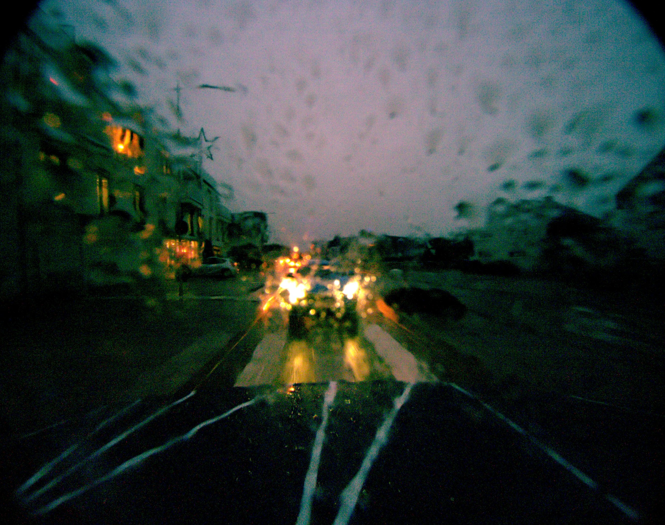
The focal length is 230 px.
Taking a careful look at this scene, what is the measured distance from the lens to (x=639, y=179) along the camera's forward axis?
65.7 ft

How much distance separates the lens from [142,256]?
1437 centimetres

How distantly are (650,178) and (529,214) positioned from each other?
9319 mm

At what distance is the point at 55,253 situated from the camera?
9.18m

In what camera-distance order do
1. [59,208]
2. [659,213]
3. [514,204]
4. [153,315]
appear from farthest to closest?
[514,204], [659,213], [59,208], [153,315]

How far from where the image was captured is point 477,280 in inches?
573

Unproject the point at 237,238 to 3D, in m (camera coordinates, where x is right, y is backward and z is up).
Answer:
(-17.78, -43.01, 4.98)

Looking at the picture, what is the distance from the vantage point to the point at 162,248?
652 inches

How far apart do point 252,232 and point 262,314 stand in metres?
38.6

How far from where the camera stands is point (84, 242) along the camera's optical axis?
10.4 metres

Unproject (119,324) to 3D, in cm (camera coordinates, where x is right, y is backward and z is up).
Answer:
(-519, -566, -144)

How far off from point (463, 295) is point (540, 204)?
3236cm

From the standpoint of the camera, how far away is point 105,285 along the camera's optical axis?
36.8 feet

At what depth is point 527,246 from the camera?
28.6 m

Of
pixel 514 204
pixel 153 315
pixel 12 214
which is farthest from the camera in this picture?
pixel 514 204

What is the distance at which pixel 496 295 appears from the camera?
9.44m

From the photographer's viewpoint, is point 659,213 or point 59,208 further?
point 659,213

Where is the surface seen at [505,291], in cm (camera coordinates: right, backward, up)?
(753, -1025, -116)

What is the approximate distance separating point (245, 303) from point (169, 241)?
1372 centimetres

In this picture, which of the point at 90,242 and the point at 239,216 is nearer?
the point at 90,242

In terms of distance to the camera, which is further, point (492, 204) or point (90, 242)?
point (492, 204)

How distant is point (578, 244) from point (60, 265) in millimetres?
44671

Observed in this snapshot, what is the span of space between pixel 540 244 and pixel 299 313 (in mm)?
33271
